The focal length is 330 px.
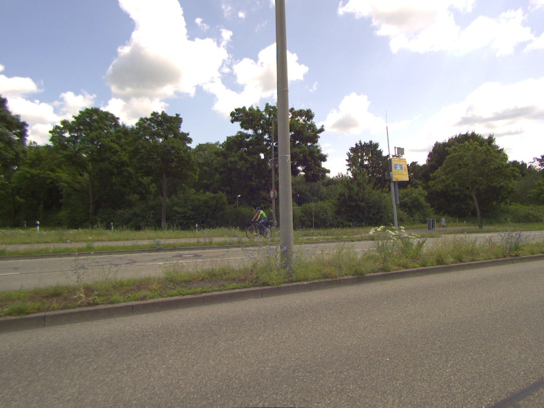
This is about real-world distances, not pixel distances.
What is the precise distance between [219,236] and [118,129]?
30.5 metres

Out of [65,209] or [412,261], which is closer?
[412,261]

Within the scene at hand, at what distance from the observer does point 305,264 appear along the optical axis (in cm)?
681

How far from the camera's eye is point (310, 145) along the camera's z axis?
1255 inches

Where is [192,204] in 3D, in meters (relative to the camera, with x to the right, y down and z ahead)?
(-8.05, 0.03, 34.05)

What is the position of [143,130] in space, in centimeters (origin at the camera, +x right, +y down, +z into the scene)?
(-1244, -690, 3273)

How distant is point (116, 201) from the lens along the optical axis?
3945 cm

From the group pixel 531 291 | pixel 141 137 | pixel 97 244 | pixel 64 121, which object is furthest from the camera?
pixel 64 121

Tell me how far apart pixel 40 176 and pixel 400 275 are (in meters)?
50.2

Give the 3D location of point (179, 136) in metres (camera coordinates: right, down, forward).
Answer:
(-9.58, -6.66, 34.69)

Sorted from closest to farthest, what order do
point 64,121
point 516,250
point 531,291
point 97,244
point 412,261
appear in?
point 531,291, point 412,261, point 516,250, point 97,244, point 64,121

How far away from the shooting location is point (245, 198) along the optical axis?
152 feet

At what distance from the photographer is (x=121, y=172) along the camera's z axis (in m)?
38.1

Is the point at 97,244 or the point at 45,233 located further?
the point at 45,233

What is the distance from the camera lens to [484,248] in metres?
9.85

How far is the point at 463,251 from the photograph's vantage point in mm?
9298

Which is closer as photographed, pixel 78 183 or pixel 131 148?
pixel 131 148

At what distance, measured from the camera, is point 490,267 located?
27.4 ft

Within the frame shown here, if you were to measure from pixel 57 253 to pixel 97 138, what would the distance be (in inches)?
1139

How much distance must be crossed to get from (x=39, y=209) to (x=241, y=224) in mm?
31740

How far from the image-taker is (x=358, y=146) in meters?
69.5

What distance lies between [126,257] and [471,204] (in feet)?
145

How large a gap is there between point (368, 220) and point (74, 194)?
120 feet
